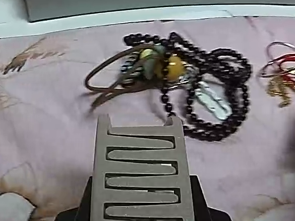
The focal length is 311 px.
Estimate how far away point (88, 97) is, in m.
0.199
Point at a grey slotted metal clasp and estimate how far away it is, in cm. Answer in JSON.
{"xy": [140, 170], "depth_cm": 9.4}
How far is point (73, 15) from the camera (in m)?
0.260
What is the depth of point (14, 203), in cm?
14.4
